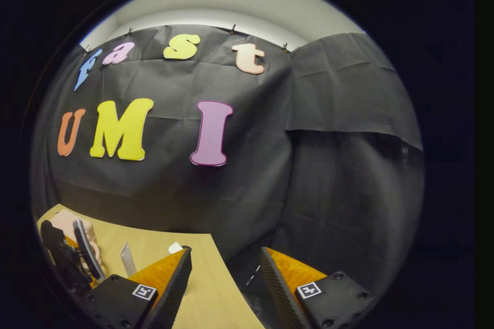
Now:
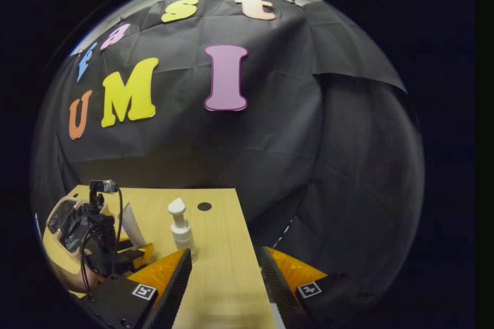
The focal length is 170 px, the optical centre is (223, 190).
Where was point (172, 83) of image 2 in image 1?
[163, 131]
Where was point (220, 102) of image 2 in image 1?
[203, 158]
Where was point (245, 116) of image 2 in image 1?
[223, 170]
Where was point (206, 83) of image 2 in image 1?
[193, 137]
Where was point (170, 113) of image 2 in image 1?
[158, 160]
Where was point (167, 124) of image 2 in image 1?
[154, 171]
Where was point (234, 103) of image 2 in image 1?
[215, 159]
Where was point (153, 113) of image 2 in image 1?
[141, 157]
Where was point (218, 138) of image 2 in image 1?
[198, 188]
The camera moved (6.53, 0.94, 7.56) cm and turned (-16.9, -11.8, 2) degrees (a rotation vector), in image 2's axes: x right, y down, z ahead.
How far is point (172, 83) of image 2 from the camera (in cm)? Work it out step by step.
Match in image 1: (163, 131)
Lens distortion: too large to triangulate
Estimated depth ~ 56.2 cm
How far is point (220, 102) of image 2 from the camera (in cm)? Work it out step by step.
Match in image 1: (203, 158)
Lens distortion: too large to triangulate
Estimated depth ~ 61.9 cm
